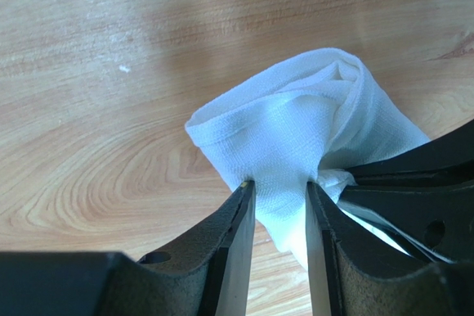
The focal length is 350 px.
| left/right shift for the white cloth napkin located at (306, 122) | Right by 1.1 centimetres. |
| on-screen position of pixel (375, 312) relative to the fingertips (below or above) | Below. |
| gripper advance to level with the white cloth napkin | 1.6 centimetres. |
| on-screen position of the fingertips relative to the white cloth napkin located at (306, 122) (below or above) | Below. |
